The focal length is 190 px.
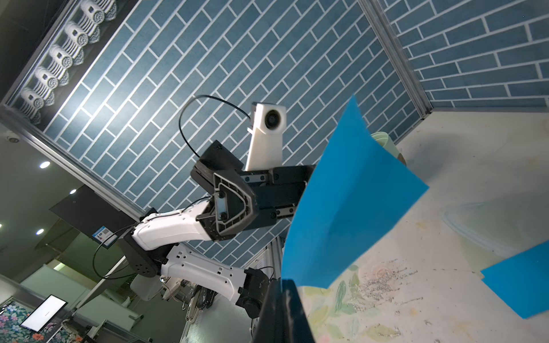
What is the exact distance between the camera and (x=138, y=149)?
2.112ft

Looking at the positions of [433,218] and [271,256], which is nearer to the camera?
[433,218]

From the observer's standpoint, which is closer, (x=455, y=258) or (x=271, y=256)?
(x=455, y=258)

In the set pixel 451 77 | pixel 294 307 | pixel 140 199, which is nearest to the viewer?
pixel 294 307

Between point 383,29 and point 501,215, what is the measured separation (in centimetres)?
58.1

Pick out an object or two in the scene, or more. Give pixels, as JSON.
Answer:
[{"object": "paper", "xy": [350, 201]}]

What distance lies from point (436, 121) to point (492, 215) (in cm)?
36.4

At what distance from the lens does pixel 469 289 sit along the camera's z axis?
30.8cm

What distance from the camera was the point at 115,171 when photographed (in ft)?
2.15

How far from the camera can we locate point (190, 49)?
0.57 metres

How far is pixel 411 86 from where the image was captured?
680 mm

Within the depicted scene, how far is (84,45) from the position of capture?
535mm

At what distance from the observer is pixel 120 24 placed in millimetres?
534

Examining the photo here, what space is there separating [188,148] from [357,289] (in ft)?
2.07

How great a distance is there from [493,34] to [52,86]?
112.4cm

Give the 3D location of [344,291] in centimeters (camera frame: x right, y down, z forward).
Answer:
(15.7, 24.8, 45.2)

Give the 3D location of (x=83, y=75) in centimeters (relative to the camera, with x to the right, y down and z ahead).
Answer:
(-56.5, -27.8, 55.9)

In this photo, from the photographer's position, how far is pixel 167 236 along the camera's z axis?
381 mm
